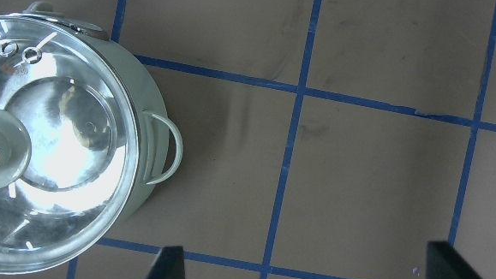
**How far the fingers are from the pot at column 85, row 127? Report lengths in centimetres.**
about 37.3 centimetres

